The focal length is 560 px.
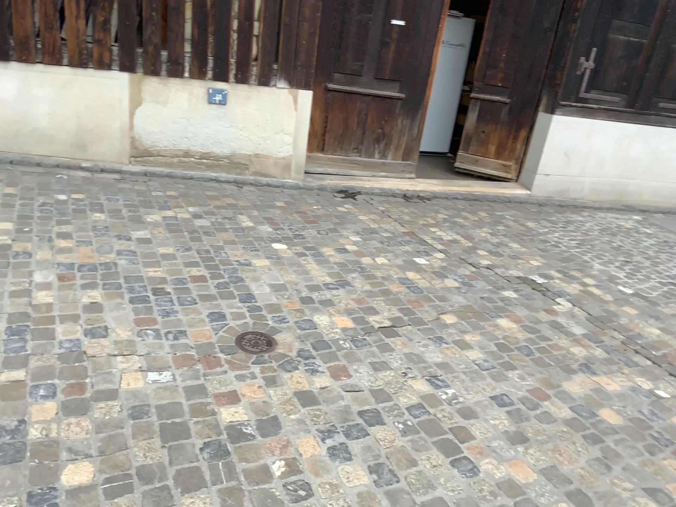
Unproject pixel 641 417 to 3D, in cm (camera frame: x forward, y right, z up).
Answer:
(240, 132, -70)

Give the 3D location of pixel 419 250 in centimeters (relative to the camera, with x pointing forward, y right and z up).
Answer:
(395, 61, 2)

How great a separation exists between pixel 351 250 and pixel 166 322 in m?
1.51

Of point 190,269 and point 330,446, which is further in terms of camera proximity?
point 190,269

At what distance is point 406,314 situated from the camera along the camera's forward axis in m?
3.00

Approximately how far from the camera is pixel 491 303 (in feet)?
10.7

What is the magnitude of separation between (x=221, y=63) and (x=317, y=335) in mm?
2736

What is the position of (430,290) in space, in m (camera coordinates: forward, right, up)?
(3.33, 0.58, -0.22)

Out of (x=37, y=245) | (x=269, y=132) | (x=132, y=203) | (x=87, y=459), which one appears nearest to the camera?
(x=87, y=459)

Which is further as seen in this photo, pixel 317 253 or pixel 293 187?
pixel 293 187

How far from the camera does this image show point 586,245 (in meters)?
4.70

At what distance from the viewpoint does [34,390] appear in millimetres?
2004

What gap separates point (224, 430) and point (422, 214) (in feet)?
10.6

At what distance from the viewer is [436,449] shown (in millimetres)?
2043

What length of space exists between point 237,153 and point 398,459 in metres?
3.39

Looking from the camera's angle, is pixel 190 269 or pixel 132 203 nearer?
pixel 190 269

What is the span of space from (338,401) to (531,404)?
2.73 ft

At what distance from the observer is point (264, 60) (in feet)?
14.9

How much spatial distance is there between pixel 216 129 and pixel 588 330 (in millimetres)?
3189

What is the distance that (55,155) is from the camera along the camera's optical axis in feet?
14.2

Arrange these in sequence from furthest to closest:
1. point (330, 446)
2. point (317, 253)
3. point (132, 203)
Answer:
point (132, 203)
point (317, 253)
point (330, 446)

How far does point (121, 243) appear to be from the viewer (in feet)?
10.7

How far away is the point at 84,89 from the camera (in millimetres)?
4230
